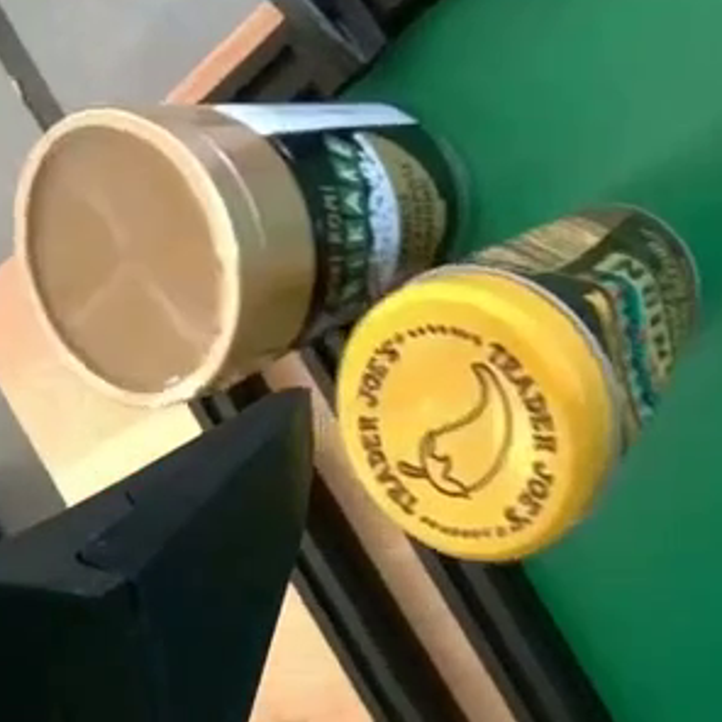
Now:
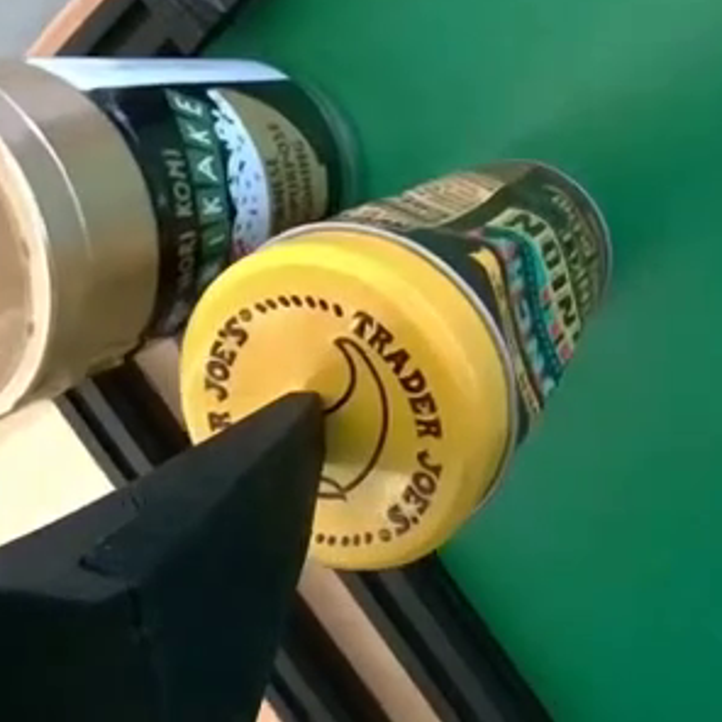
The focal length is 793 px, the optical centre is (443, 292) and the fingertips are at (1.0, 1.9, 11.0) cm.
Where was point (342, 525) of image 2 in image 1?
[464, 520]
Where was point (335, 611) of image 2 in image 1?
[422, 605]
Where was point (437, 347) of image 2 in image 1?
[557, 375]
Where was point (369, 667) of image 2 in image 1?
[448, 660]
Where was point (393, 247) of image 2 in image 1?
[522, 289]
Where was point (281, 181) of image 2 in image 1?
[410, 214]
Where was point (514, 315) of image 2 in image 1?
[620, 349]
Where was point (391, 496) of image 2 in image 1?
[509, 498]
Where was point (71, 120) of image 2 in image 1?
[257, 162]
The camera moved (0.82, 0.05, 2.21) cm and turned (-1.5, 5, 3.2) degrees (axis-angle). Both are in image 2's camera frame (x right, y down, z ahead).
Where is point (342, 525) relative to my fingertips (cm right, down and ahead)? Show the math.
In image 1: (464, 520)
Lens distortion: small
Without the rotation = (464, 520) rotated by (1.5, -5, -3.2) degrees = (407, 498)
Disparity in x = 407 - 342 = 65 px
Pixels from centre = 407 - 443 = -36 px
Depth = (focal length * move right - pixels from centre * move ahead) / disparity = (793 * 0.82 - (-36) * 2.21) / 65 = (650.26 - (-79.56)) / 65 = 729.82 / 65 = 11.2 cm
Right of the camera = (x - centre x) * depth / focal length = (342 - 443) * 11.2 / 793 = -1.4 cm
Down from the camera = (y - centre y) * depth / focal length = (525 - 292) * 11.2 / 793 = 3.3 cm
Offset = (right, down, depth) - fingertips = (-1.4, 3.3, 11.2) - (1.0, 1.9, 11.0) = (-2.4, 1.4, 0.2) cm
Would closing now pinch that exact spot? maybe
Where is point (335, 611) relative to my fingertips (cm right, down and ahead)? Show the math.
In image 1: (422, 605)
Lens distortion: small
Without the rotation = (422, 605) rotated by (1.5, -5, -3.2) degrees = (370, 585)
Disparity in x = 370 - 335 = 35 px
Pixels from centre = 370 - 443 = -73 px
Depth = (focal length * move right - pixels from centre * move ahead) / disparity = (793 * 0.82 - (-73) * 2.21) / 35 = (650.26 - (-161.33)) / 35 = 811.59 / 35 = 23.2 cm
Right of the camera = (x - centre x) * depth / focal length = (335 - 443) * 23.2 / 793 = -3.2 cm
Down from the camera = (y - centre y) * depth / focal length = (611 - 292) * 23.2 / 793 = 9.3 cm
Offset = (right, down, depth) - fingertips = (-3.2, 9.3, 23.2) - (1.0, 1.9, 11.0) = (-4.2, 7.4, 12.2) cm
Would closing now pinch that exact spot? no
